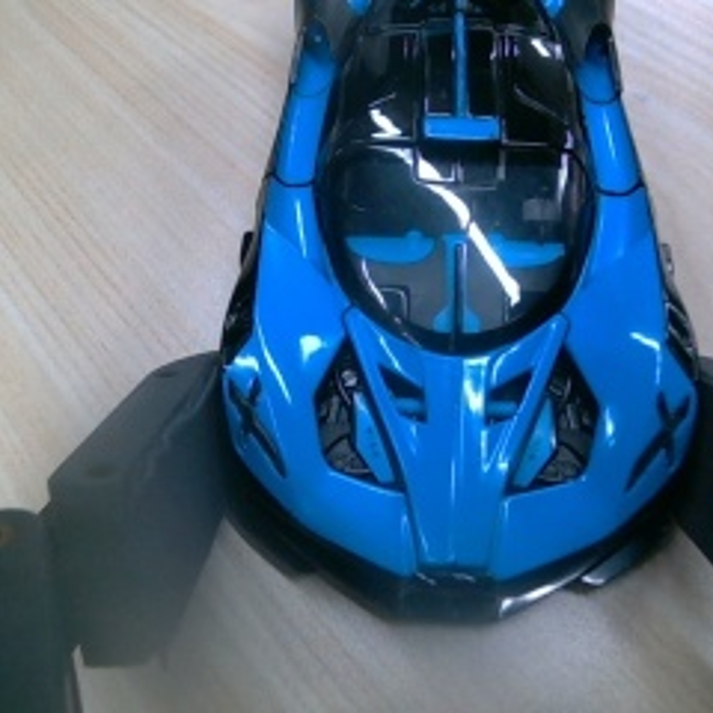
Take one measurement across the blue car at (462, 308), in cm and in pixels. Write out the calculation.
Real size: about 5.8 cm
Edge pixels: (230, 308), (681, 308)
Size in pixels = 681 - 230 = 451 px
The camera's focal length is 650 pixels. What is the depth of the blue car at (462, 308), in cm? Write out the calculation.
Depth = focal length * real size / size in pixels = 650 * 5.8 / 451 = 8.4 cm
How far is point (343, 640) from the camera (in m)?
0.093
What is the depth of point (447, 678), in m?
0.090
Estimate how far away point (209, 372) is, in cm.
8.2
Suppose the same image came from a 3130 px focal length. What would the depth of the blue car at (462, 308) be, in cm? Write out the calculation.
Depth = focal length * real size / size in pixels = 3130 * 5.8 / 451 = 40.3 cm
